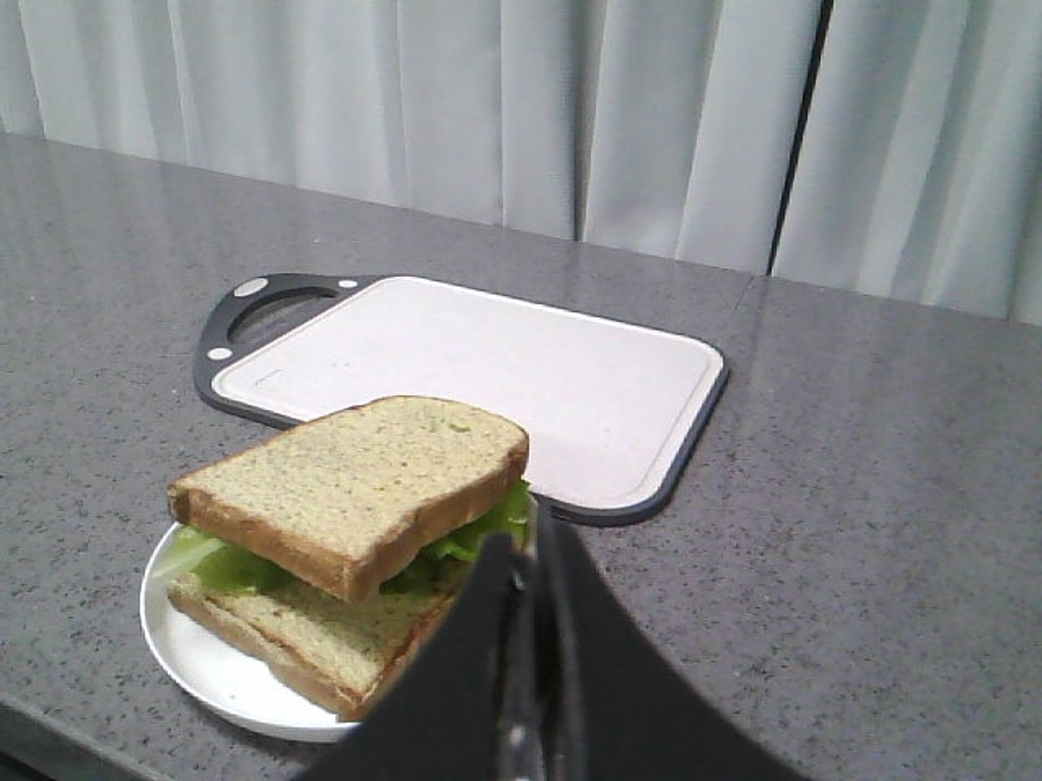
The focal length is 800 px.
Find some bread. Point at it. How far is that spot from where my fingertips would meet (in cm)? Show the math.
Where the fingertips would meet: at (536, 591), depth ≈ 11.7 cm
Bread: at (342, 497), depth ≈ 33.1 cm
Ahead = object depth - fingertip depth = 33.1 - 11.7 = 21.4 cm
Right of the fingertips ≈ -7.4 cm
Down from the fingertips ≈ 2.0 cm
Distance = √(ahead² + right² + down²) = √(21.4² + (-7.4)² + 2.0²) = 22.7 cm
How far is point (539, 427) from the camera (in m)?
0.501
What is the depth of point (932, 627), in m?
0.374
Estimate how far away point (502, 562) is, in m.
0.101
